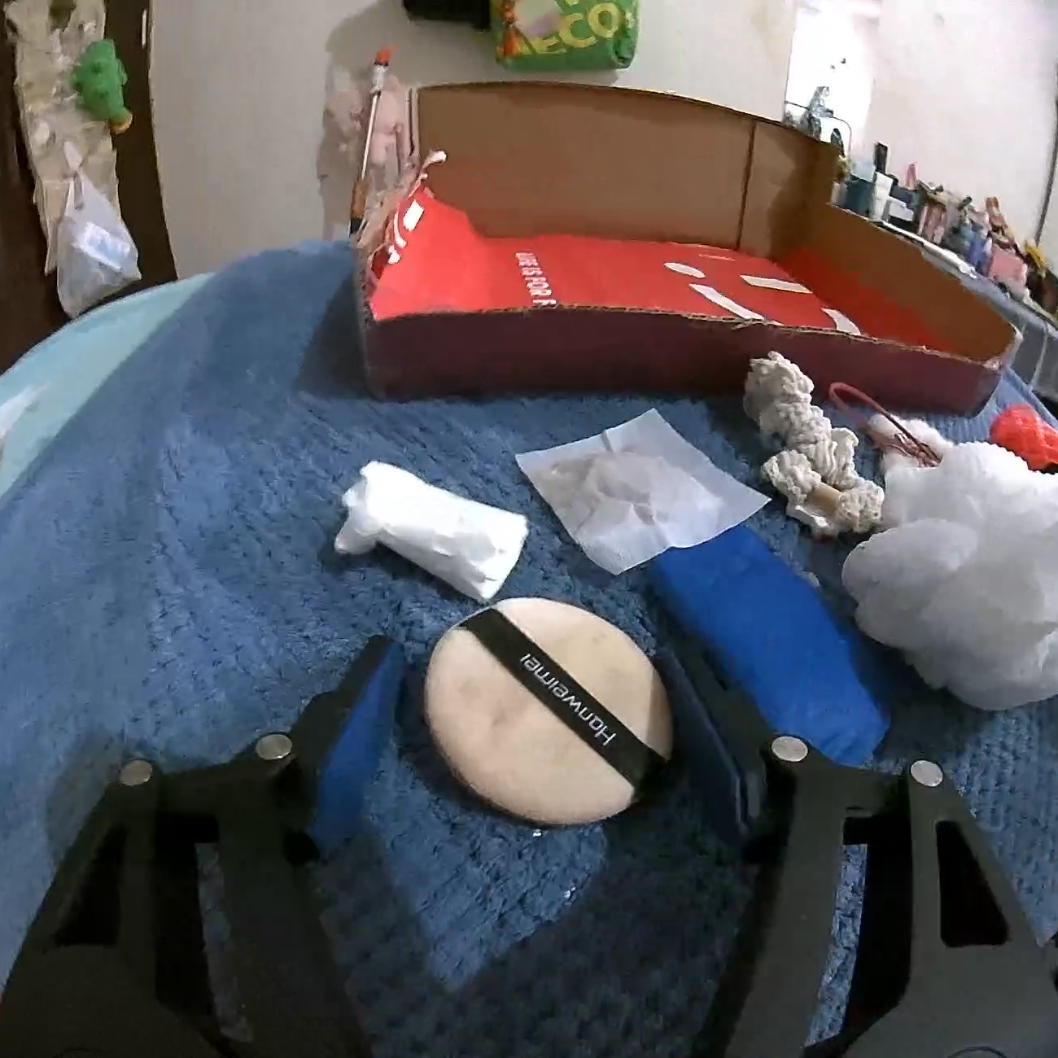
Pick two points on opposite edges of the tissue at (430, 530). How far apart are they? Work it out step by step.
True size ≈ 4.6 cm
Endpoints: (343, 501), (516, 560)
Size in pixels = √((516 - 343)² + (560 - 501)²) = 183 px
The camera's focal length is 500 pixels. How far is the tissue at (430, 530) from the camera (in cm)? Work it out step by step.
Depth = focal length · true size / size in pixels = 500 · 4.6 / 183 = 12.6 cm
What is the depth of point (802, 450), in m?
0.157
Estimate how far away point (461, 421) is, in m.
0.179
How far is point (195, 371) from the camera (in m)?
0.210
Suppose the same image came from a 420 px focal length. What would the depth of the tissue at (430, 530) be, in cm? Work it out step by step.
Depth = focal length · true size / size in pixels = 420 · 4.6 / 183 = 10.6 cm
